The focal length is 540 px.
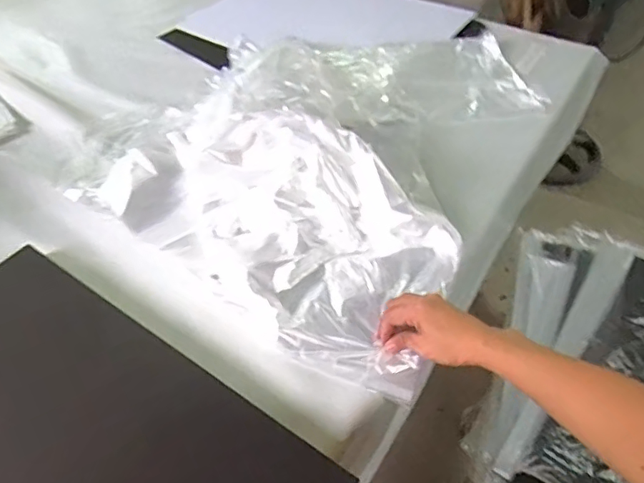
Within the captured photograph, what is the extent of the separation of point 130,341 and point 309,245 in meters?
0.231

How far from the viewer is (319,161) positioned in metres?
0.668

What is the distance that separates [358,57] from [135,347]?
2.109 ft

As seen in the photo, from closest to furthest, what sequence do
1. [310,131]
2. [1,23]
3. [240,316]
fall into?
[240,316]
[310,131]
[1,23]

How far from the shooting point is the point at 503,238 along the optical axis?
923 mm

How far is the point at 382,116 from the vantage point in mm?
826

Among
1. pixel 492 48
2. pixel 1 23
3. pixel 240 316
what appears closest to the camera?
pixel 240 316

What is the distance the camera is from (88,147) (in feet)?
2.670

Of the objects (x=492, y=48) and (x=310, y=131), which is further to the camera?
(x=492, y=48)

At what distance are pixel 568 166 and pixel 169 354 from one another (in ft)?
5.962

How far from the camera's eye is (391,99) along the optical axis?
87.3cm

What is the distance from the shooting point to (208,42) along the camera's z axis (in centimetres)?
103.9

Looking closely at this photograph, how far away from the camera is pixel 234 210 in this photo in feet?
2.246

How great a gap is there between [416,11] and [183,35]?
18.53 inches

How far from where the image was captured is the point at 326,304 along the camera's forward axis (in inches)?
24.18

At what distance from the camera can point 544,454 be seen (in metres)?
0.706

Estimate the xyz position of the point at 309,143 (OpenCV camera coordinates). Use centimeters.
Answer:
(-1.6, -12.2, 66.8)

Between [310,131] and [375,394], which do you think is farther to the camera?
[310,131]

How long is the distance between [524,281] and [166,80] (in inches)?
27.96

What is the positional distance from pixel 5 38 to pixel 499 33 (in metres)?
0.947

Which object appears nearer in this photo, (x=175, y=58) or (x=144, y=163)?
(x=144, y=163)

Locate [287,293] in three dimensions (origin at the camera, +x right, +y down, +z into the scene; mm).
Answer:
(-40, 61, 630)

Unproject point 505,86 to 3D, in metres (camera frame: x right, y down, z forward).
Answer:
(0.306, -0.258, 0.898)
